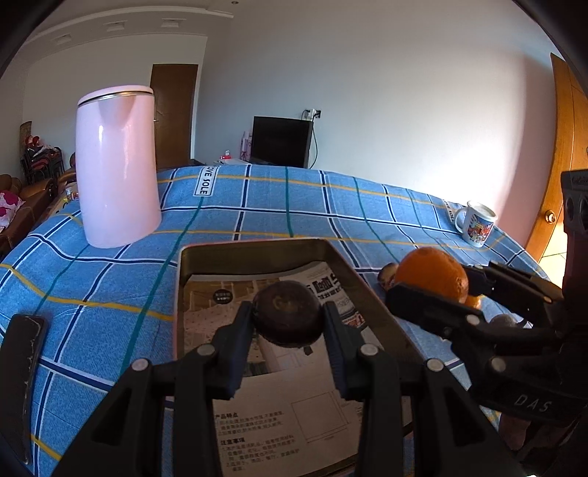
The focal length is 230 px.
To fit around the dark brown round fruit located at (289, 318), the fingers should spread 1.3 inches.
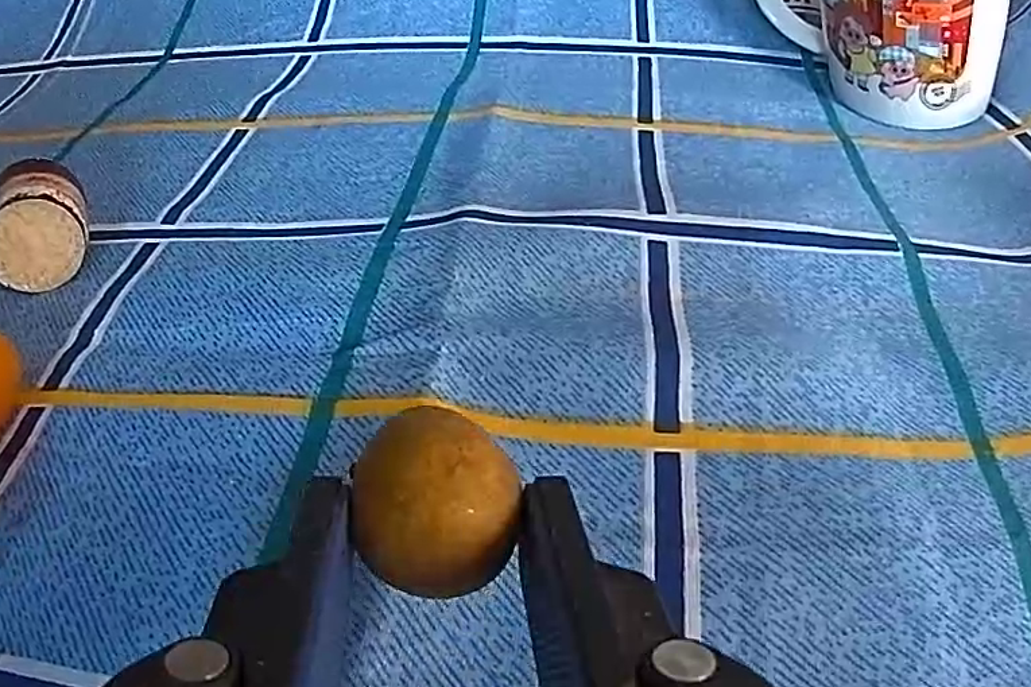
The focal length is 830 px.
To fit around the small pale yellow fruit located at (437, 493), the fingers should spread 0.9 inches.
